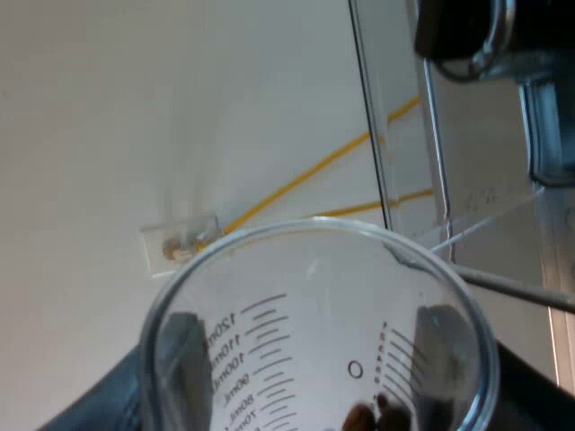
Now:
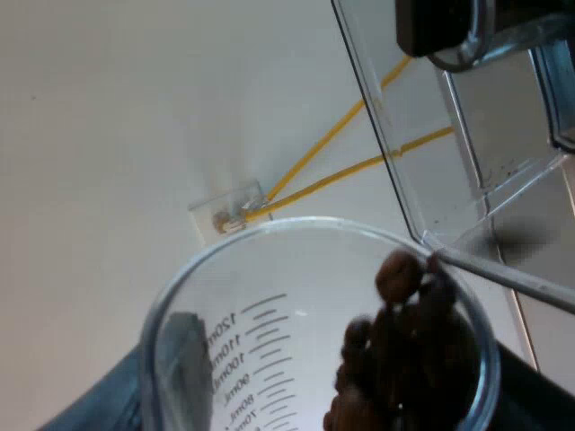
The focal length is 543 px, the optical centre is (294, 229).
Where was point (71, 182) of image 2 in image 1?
[22, 184]
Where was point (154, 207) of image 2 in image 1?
[105, 223]
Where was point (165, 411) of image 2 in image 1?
on the gripper
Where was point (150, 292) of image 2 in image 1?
[83, 310]
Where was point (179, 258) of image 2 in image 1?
[121, 279]
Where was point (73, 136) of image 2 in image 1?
[34, 138]
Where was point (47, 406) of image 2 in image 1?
out of view
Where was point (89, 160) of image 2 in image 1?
[46, 164]
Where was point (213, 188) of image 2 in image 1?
[169, 213]
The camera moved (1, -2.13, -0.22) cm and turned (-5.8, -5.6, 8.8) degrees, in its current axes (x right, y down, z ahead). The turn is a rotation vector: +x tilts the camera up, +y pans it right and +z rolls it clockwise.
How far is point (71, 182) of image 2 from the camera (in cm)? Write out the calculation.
In image 1: (22, 184)
Lens distortion: small
Without the rotation = (22, 184) rotated by (5.8, 5.6, -8.8) degrees = (76, 168)
Parallax in y = 168 − 182 = -14 px
Pixels from centre = 168 − 229 = -61 px
Depth = (focal length × move down − pixels from centre × move ahead) ÷ parallax = (543 × (-2.13) − (-61) × (-0.22)) ÷ (-14) = (-1156.59 − 13.42) ÷ (-14) = -1170.01 ÷ (-14) = 83.6 cm
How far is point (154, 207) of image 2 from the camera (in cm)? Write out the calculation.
In image 1: (105, 223)
Lens distortion: small
Without the rotation = (105, 223) rotated by (5.8, 5.6, -8.8) degrees = (159, 193)
Parallax in y = 193 − 207 = -14 px
Pixels from centre = 193 − 229 = -36 px
Depth = (focal length × move down − pixels from centre × move ahead) ÷ parallax = (543 × (-2.13) − (-36) × (-0.22)) ÷ (-14) = (-1156.59 − 7.92) ÷ (-14) = -1164.51 ÷ (-14) = 83.2 cm
